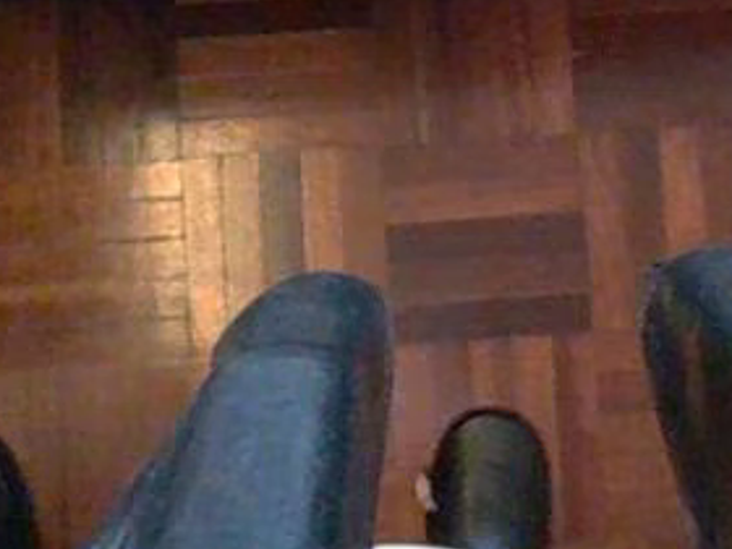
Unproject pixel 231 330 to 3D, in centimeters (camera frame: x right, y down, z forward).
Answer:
(-1.0, 0.4, 8.1)

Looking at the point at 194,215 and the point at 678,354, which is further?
the point at 194,215

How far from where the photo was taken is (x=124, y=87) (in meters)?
0.72

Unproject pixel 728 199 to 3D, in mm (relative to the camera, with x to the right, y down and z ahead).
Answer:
(242, -50, 679)

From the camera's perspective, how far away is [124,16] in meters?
0.72

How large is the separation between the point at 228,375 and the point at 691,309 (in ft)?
0.13

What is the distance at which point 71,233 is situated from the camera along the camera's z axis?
28.47 inches

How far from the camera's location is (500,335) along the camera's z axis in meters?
0.69

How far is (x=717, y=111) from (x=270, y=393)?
664mm

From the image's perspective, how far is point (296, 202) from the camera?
70.8cm

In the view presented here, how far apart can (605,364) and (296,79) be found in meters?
0.28

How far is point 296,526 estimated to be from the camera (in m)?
0.06

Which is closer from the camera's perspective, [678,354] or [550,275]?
[678,354]

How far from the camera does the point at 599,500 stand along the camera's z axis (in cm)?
68.6

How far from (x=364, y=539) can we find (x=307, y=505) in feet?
0.04

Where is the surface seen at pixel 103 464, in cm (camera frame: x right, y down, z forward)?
(-17.0, 12.3, 72.0)

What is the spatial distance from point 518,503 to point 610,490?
0.338 ft

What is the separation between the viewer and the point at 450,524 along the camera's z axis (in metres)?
0.61

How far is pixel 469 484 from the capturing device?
62.1 cm

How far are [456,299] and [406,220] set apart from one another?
0.203 ft

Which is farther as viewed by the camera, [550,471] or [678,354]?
[550,471]
